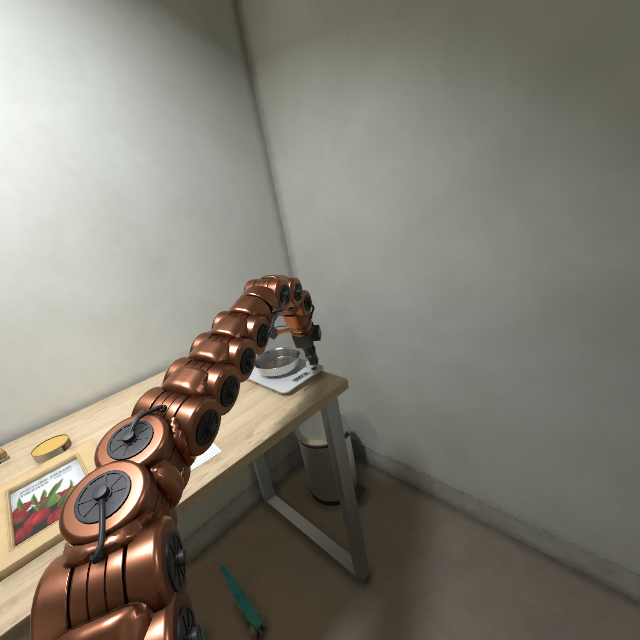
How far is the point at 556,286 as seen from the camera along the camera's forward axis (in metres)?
0.898

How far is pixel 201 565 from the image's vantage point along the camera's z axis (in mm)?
1410

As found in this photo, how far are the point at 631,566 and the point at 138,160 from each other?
2049 mm

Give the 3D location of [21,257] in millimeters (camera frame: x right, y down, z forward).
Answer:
(-854, -179, 950)

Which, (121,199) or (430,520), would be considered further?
(430,520)

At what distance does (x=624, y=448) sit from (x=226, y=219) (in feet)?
5.011

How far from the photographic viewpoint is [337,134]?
1199 mm

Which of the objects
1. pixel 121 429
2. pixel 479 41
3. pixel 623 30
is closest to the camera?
pixel 121 429

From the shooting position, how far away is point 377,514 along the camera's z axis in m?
1.487

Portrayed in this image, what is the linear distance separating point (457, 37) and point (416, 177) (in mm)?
343

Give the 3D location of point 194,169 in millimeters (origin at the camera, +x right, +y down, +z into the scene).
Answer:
(-477, -573, 1264)

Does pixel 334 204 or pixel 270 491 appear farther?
pixel 270 491

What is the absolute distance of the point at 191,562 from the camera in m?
1.430

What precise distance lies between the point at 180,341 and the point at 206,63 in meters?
1.058

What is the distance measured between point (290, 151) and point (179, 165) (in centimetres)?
44.6

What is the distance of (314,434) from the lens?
1490 millimetres

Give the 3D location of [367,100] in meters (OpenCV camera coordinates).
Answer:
(0.154, -0.712, 1.077)

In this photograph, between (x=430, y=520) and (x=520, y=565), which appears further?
(x=430, y=520)

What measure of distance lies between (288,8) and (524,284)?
48.02 inches

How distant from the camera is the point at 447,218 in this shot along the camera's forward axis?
3.394 feet

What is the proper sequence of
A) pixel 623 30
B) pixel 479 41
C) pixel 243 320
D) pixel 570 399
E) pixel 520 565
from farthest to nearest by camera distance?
pixel 520 565, pixel 570 399, pixel 479 41, pixel 623 30, pixel 243 320

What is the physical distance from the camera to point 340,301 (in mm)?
1496

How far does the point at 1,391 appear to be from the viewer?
953mm
